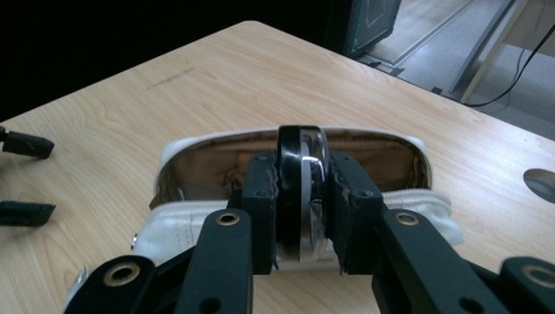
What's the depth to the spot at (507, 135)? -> Around 14.0 in
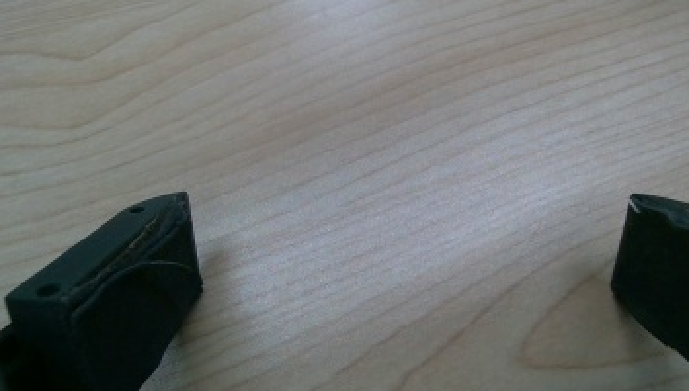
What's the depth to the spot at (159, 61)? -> Around 4.9 in
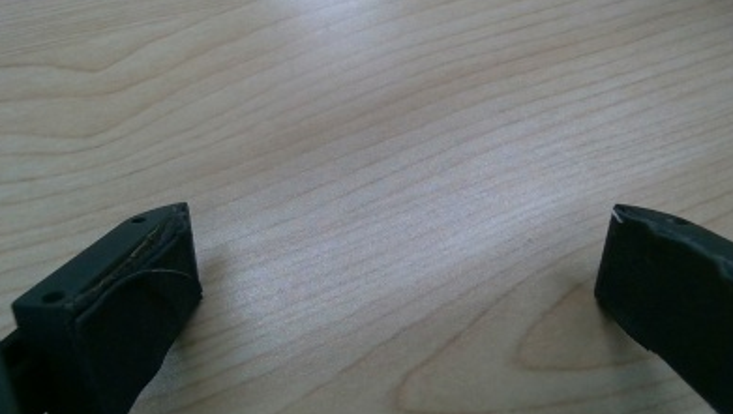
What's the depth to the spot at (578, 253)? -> Around 4.0 in
